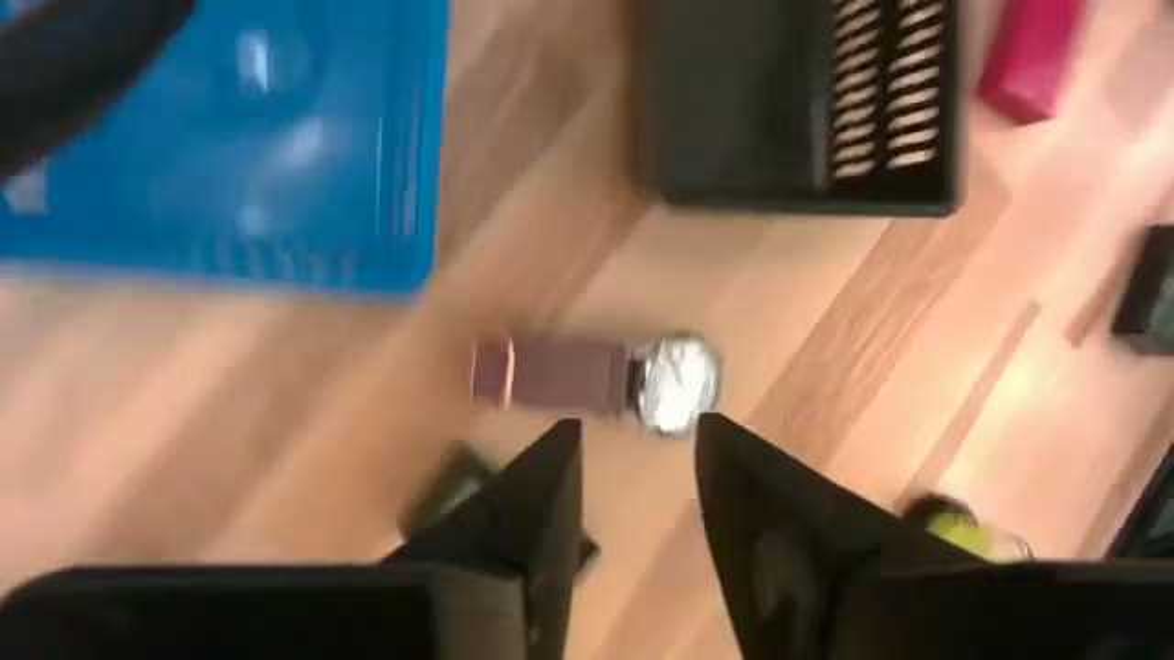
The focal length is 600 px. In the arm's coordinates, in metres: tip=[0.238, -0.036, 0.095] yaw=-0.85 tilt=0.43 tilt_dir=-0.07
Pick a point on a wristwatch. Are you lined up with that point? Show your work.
Wristwatch: pixel (606, 374)
Where the gripper would land: (532, 378)
Gap right in the image: about 0.025 m
Gap up in the image: about 0.000 m
Image right, in the arm's axes = (cos(yaw), sin(yaw)) = (cos(-0.85), sin(-0.85)) = (0.660, -0.751)
Image up, in the arm's axes = (-sin(yaw), cos(yaw)) = (0.751, 0.660)
Move = gap right * image right + gap up * image up = 0.025 * (0.660, -0.751) + 0.000 * (0.751, 0.660) = (0.017, -0.019) m
Target = tip + move = (0.238, -0.036) + (0.017, -0.019) = (0.255, -0.055) m
Distance to move = sqrt(0.017^2 + (-0.019)^2) = 0.025 m
Lined up (within 0.02 m)? 0.025 >= 0.02, so no
